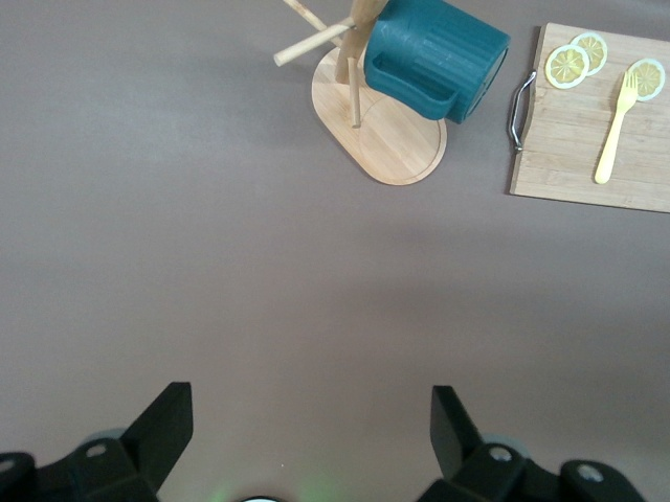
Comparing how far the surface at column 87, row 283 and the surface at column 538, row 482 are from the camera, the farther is the surface at column 87, row 283.
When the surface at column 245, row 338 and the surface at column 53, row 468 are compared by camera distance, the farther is the surface at column 245, row 338.
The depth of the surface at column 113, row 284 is 60cm.
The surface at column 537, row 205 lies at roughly 63cm from the camera.
